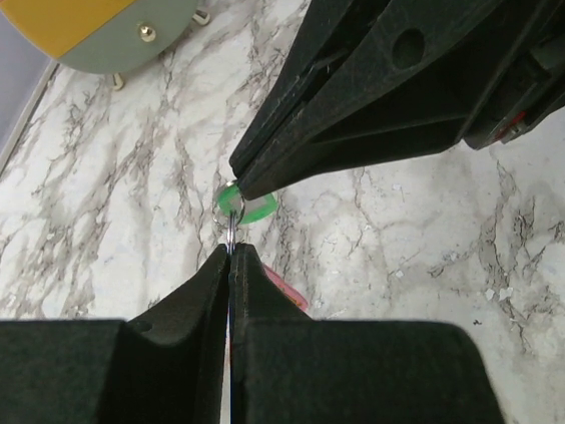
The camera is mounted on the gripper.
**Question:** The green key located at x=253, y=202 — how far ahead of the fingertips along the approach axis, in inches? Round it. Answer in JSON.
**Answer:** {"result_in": 1}

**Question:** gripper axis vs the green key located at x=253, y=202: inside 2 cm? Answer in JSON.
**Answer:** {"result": true}

